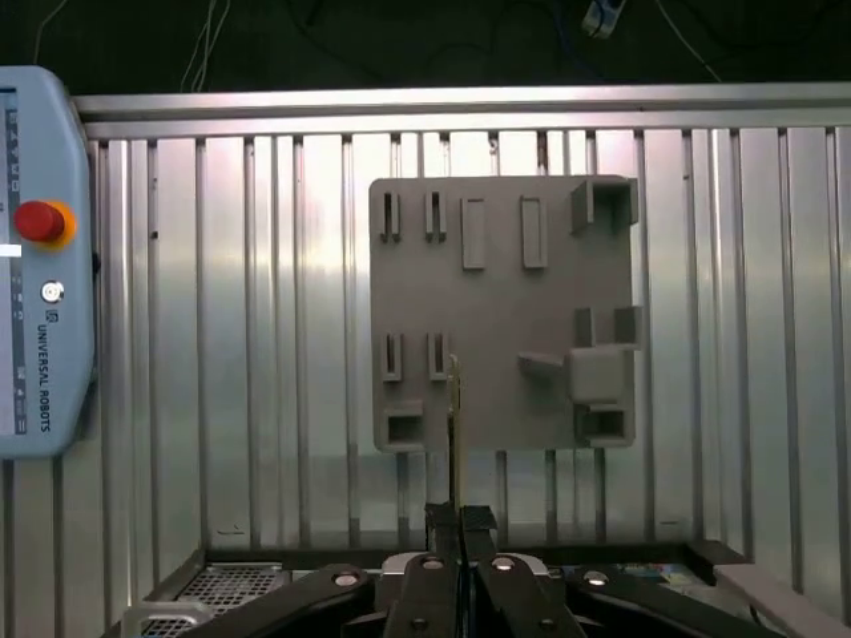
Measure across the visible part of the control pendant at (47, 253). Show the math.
Real span ≈ 29.1 cm
Opposite edges: (47, 71), (47, 456)
Apparent span = 456 - 71 = 385 px
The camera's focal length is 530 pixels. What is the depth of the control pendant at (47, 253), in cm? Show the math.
Distance = focal length · real span / apparent span = 530 · 29.1 / 385 = 40.1 cm
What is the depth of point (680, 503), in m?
0.422
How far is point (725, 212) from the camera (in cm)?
42.8
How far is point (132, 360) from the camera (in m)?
0.424
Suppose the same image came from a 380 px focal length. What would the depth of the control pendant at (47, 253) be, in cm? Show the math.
Distance = focal length · real span / apparent span = 380 · 29.1 / 385 = 28.7 cm
